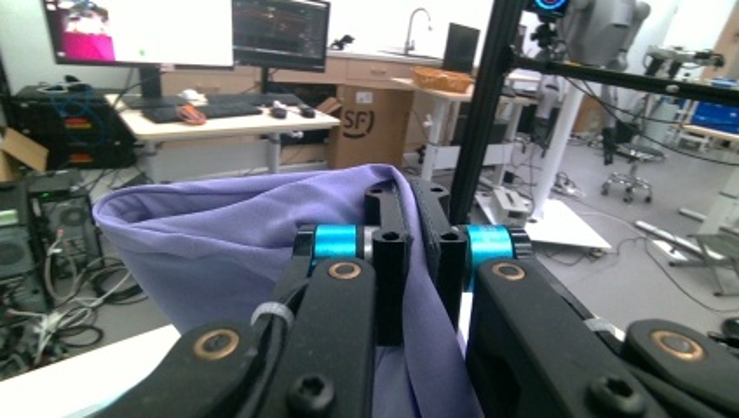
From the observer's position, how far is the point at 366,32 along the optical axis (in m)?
3.30

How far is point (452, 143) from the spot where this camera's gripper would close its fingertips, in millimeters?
2583

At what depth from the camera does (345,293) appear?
0.07 meters

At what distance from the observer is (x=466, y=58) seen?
3.16 meters

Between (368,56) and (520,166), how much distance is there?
5.127ft

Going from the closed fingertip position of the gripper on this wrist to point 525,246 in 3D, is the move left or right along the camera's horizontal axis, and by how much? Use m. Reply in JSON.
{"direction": "right", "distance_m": 0.027}

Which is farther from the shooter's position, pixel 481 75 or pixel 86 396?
pixel 481 75

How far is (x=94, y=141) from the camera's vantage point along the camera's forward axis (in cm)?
234.9

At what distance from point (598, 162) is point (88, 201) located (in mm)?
4440

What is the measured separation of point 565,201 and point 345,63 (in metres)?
1.99

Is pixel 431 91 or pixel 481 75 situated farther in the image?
pixel 431 91

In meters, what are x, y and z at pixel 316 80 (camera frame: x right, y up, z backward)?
(-0.392, 0.937, -2.765)

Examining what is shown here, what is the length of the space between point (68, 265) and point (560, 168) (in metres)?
3.79

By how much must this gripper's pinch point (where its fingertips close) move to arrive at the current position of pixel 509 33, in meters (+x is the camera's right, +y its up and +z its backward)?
(0.486, 0.622, -1.221)

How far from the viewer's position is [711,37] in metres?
4.03

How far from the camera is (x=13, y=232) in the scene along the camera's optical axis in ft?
3.84

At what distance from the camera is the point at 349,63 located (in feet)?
9.45

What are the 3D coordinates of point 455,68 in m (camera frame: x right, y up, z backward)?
(0.708, 1.156, -3.111)

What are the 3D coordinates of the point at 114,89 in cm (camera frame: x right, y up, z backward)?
(-166.8, 77.9, -244.8)

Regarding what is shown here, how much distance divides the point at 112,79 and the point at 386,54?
1968 mm

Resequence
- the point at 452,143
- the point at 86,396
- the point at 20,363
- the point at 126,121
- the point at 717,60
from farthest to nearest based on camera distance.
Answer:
1. the point at 717,60
2. the point at 452,143
3. the point at 126,121
4. the point at 20,363
5. the point at 86,396

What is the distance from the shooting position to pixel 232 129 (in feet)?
4.61

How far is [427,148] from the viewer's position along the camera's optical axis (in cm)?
254.9

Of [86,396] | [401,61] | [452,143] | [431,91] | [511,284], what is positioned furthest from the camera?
[401,61]

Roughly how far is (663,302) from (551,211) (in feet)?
2.76

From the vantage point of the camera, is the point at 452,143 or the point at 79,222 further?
the point at 452,143

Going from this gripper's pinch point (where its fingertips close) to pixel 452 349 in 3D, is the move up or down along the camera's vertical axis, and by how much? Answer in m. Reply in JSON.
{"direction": "down", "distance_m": 0.029}
